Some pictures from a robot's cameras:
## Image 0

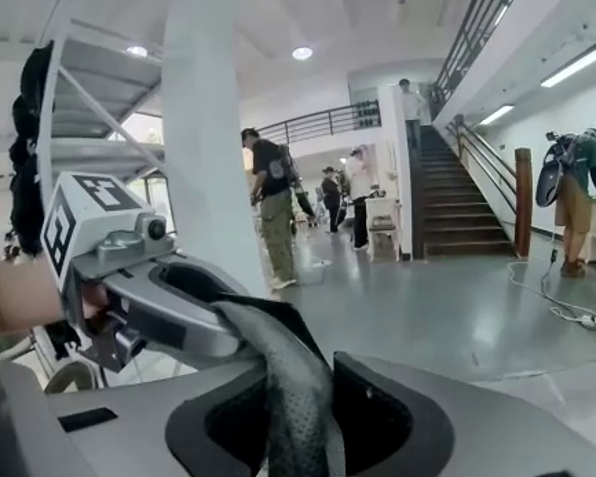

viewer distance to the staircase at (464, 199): 265.5 centimetres.
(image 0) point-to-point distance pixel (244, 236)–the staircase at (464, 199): 337.6 centimetres.
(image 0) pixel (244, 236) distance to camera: 87.3 centimetres.
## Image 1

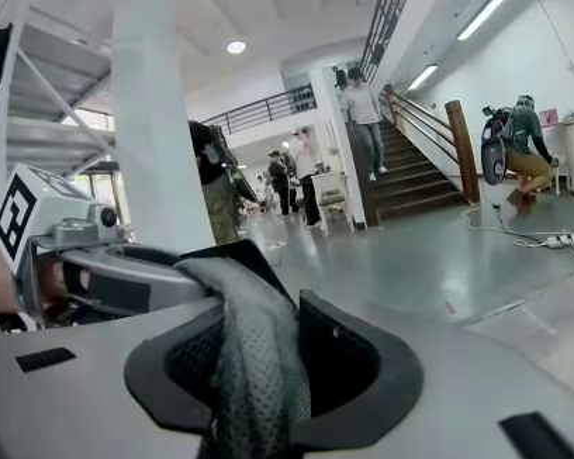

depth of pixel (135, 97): 59.5 centimetres.
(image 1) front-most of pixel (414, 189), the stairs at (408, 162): Pixel (414, 189).
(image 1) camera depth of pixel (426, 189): 258.4 centimetres.
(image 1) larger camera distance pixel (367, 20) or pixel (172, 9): Pixel (367, 20).
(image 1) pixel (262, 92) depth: 594.5 centimetres.
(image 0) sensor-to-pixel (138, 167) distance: 96.1 centimetres.
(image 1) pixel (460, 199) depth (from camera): 231.8 centimetres.
